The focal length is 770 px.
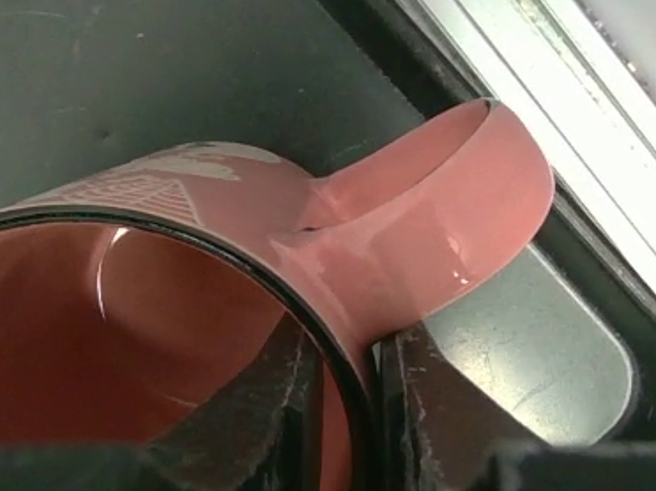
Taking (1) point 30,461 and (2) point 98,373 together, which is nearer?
(1) point 30,461

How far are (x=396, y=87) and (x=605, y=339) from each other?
10.7 centimetres

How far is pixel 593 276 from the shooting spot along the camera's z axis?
0.771 feet

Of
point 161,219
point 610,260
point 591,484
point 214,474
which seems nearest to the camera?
point 591,484

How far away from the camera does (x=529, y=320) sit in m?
0.249

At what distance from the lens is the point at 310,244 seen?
121 mm

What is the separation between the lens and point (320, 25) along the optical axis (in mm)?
236

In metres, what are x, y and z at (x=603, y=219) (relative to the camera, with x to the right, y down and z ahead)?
(0.099, -0.009, 0.270)

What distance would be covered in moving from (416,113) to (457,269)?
126 millimetres

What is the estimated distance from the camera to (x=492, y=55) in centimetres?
26.5

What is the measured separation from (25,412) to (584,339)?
0.560 ft

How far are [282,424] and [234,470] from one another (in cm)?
1.7

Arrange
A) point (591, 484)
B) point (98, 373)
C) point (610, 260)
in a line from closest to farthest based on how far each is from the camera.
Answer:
point (591, 484), point (98, 373), point (610, 260)

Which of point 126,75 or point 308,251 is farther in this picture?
point 126,75

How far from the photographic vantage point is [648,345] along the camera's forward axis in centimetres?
23.9

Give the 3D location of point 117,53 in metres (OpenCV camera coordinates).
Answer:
(-0.066, -0.060, 0.240)

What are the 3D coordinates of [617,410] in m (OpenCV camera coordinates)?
(0.097, 0.055, 0.253)

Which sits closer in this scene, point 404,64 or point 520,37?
point 404,64

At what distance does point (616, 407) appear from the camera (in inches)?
9.94

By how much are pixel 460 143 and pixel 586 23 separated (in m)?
0.163

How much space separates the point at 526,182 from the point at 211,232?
5.2cm

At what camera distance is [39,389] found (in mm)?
167

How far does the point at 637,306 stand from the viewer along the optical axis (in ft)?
0.751
